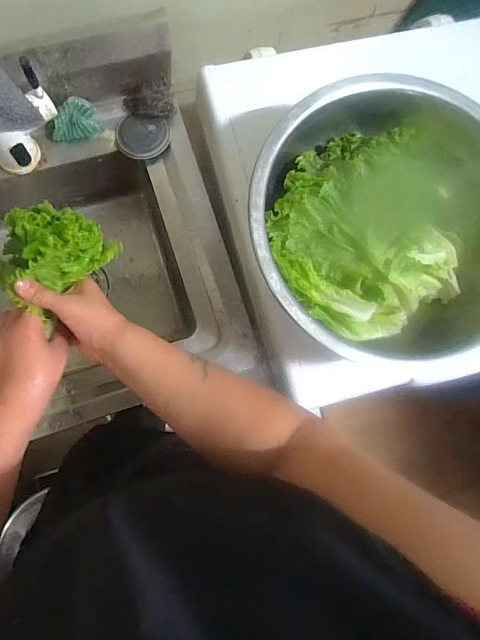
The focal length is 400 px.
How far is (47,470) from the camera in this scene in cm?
60.0

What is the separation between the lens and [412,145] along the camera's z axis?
0.580m

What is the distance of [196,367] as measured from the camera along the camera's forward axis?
1.311 ft

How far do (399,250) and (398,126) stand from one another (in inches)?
7.40

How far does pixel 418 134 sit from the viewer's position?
571 mm

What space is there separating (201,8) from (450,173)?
19.63 inches

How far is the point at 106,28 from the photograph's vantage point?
0.503 m

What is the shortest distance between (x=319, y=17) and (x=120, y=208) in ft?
1.859

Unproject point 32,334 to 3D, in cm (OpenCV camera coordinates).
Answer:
(-22.0, 1.6, 40.5)

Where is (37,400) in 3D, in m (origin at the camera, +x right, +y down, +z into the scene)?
(-0.206, 0.081, 0.392)

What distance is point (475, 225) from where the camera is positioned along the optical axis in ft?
1.902

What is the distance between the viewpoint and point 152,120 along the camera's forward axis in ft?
1.976

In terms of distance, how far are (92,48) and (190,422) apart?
518mm

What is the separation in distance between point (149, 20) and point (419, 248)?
0.478 meters

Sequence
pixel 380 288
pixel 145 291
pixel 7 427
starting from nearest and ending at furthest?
pixel 7 427
pixel 380 288
pixel 145 291

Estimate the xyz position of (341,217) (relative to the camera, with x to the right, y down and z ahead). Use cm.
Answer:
(12.8, -13.5, 53.5)

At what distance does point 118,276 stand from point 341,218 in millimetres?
445

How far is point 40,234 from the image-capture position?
0.413 meters

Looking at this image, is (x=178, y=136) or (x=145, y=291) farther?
(x=145, y=291)

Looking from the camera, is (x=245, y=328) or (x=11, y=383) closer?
(x=11, y=383)

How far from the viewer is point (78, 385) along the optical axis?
620mm

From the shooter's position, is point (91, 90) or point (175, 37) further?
point (175, 37)

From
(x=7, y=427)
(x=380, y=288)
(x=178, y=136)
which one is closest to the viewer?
(x=7, y=427)
